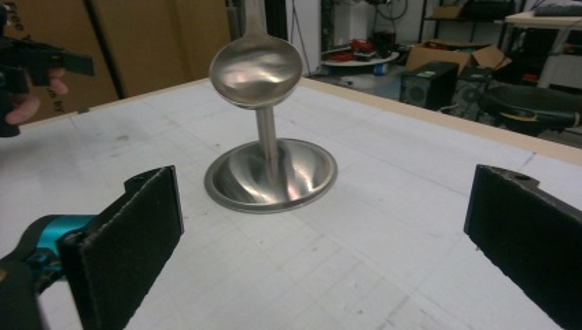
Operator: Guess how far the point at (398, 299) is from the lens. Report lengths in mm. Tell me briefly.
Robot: Looking through the camera, the point at (398, 299) is about 196 millimetres away.
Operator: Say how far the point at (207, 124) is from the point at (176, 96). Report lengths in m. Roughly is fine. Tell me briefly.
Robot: The distance of the point at (207, 124) from the point at (176, 96) is about 0.18 metres.
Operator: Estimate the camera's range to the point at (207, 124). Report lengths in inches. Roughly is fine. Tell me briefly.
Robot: From where the picture was taken, the point at (207, 124) is about 18 inches away.
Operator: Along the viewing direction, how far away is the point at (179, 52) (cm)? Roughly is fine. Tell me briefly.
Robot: The range from the camera to the point at (179, 52) is 193 centimetres.
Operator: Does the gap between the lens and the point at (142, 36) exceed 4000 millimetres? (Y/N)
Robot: N
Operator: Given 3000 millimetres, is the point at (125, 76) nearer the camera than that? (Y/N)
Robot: Y
